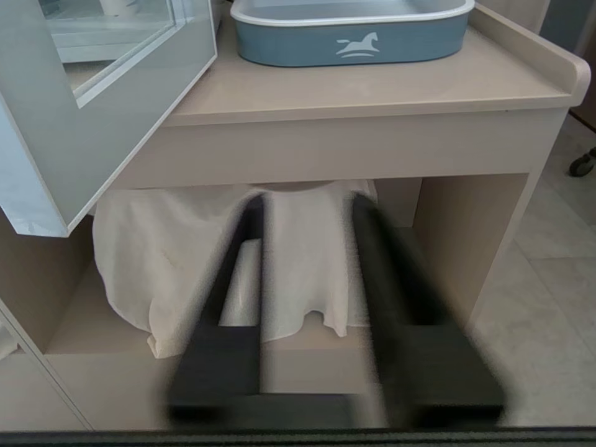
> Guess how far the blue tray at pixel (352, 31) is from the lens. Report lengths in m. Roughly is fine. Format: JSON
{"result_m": 0.53}
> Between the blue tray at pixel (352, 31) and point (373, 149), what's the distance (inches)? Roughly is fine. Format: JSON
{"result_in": 7}
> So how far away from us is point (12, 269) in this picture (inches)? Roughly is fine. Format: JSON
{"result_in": 27}
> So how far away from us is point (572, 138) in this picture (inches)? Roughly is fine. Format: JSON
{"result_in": 88}
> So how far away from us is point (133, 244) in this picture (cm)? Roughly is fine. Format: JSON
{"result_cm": 72}
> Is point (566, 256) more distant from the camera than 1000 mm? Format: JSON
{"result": true}
